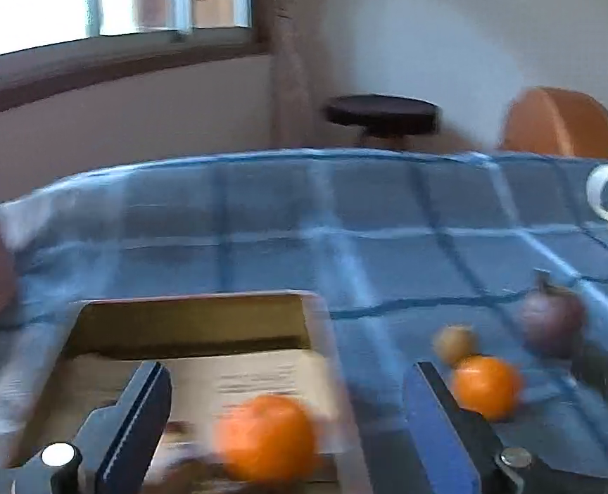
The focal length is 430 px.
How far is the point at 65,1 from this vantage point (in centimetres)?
108.9

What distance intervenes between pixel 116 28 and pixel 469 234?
1.50 meters

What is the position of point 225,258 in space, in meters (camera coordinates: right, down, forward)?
(-0.066, 0.010, 0.363)

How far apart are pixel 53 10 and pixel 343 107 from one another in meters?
1.43

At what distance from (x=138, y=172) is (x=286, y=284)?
20.3 cm

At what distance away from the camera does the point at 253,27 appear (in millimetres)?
2157

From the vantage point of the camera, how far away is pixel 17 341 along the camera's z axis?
0.26m

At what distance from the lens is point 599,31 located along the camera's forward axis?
1.80 metres

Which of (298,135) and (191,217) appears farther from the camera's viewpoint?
(298,135)

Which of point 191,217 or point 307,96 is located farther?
point 307,96

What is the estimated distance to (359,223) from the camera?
1.319 ft

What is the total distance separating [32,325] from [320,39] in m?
2.57

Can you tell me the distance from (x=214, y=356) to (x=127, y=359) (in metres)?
0.06

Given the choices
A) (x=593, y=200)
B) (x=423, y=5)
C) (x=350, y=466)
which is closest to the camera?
(x=350, y=466)

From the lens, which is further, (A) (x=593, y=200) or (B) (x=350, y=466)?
(A) (x=593, y=200)

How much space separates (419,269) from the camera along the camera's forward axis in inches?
13.88

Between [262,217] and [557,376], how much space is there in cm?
28.2

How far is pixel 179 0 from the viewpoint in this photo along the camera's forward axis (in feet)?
5.23

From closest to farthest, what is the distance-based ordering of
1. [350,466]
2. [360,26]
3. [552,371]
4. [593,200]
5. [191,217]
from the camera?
[350,466] < [552,371] < [191,217] < [593,200] < [360,26]

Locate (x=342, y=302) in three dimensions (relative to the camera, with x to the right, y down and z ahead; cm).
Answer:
(2.8, 4.1, 31.6)

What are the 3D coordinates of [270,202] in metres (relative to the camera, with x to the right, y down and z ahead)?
(-0.032, -0.043, 0.411)

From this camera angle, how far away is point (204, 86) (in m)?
1.79

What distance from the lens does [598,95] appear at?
1.97 m
